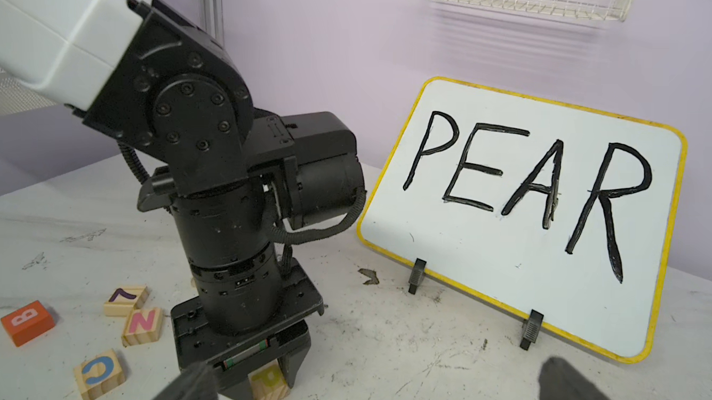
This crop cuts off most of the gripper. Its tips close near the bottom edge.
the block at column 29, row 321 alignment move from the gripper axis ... 0.33 m left / 0.18 m down
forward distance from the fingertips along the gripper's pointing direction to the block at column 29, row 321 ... 0.18 m
